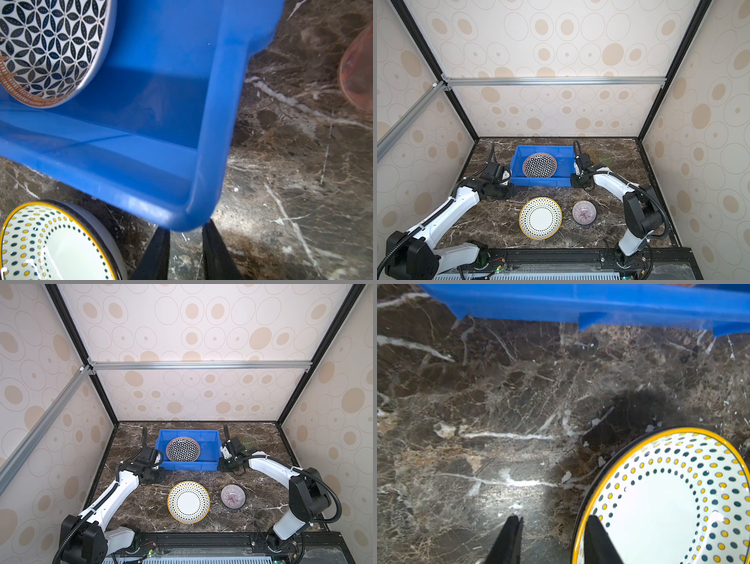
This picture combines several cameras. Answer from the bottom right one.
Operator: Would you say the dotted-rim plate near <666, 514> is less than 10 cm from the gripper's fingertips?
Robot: No.
